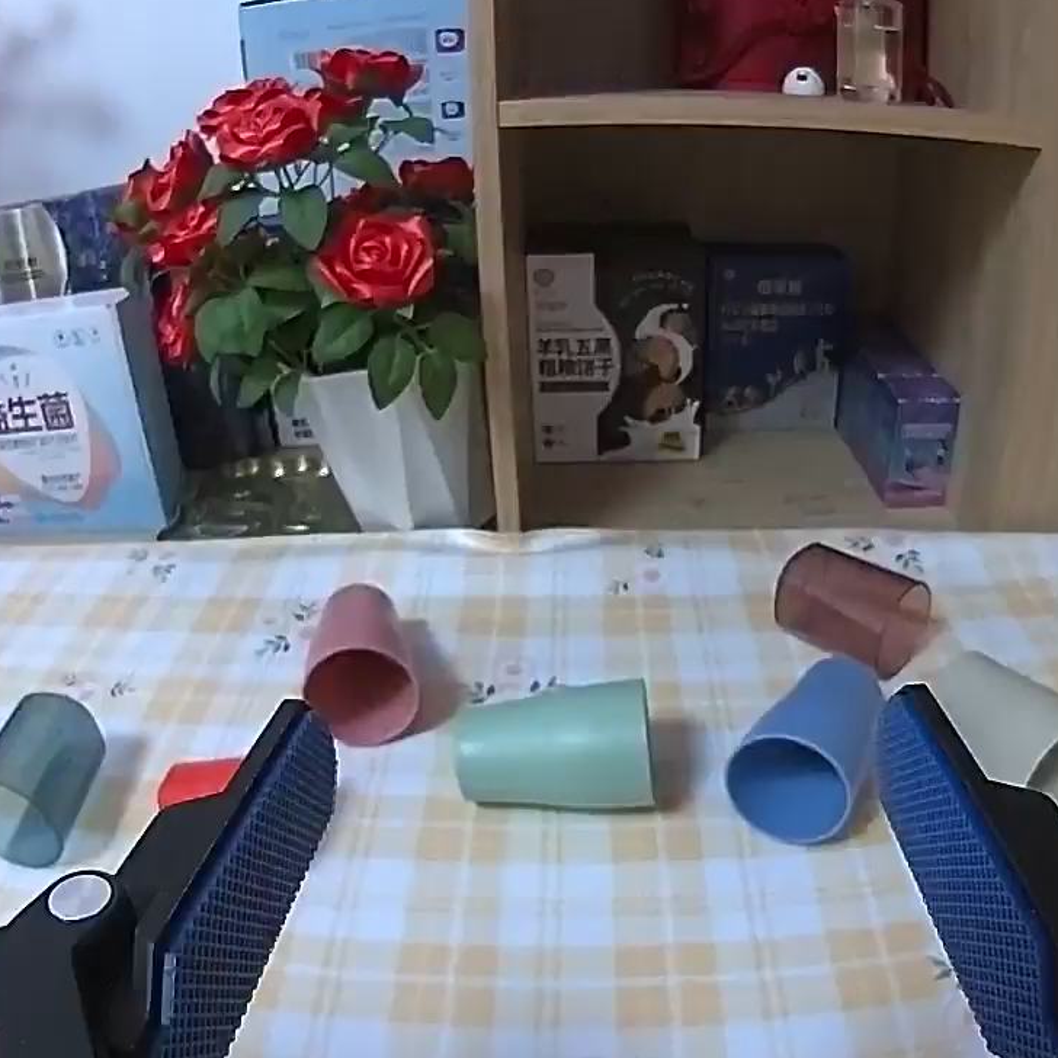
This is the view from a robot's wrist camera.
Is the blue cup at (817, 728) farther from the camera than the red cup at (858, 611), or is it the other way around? red cup
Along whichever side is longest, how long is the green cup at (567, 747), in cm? 10.3
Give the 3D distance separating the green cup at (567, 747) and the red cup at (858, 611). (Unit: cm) 22.4
